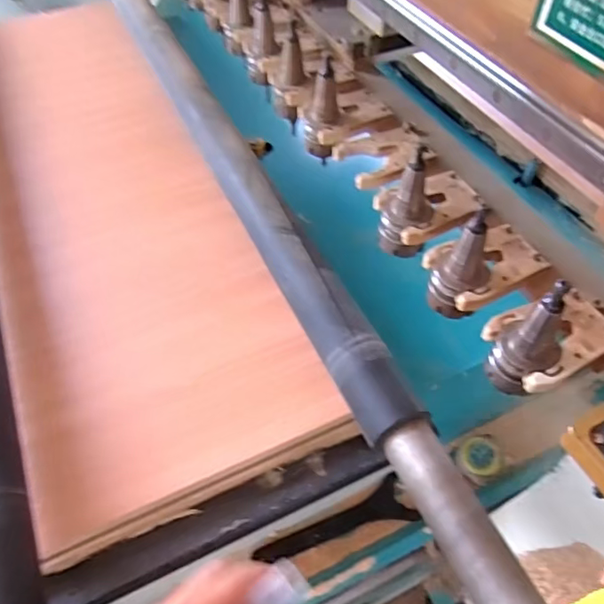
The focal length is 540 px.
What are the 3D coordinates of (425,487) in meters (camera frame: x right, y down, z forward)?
(0.111, 0.165, 0.481)

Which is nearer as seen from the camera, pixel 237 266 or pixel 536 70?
pixel 536 70

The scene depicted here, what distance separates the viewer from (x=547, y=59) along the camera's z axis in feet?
1.36

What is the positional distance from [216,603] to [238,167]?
561 millimetres

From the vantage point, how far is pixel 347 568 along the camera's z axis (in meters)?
0.65

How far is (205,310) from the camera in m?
0.70

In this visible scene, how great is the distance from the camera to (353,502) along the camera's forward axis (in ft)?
2.40

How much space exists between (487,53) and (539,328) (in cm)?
24.1

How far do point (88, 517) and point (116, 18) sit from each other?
3.042 feet

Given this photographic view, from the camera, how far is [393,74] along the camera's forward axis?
1.23 m

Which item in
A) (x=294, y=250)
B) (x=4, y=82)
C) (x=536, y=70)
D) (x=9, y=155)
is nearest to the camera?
(x=536, y=70)

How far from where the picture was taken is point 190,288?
72.4 cm

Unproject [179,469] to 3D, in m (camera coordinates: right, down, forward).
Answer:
(-0.136, 0.186, 0.601)

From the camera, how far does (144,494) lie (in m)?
0.58

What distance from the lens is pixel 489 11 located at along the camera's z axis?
448 millimetres

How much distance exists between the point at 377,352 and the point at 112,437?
314 mm

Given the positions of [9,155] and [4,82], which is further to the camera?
[4,82]

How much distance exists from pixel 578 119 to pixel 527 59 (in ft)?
0.22

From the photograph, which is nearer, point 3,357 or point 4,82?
point 3,357

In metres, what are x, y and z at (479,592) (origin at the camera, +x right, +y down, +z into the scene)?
(0.142, 0.233, 0.434)

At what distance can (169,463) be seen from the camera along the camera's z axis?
23.74 inches

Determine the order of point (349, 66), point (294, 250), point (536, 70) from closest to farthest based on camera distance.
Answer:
point (536, 70) < point (294, 250) < point (349, 66)

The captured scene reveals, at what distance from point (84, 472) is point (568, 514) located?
522mm
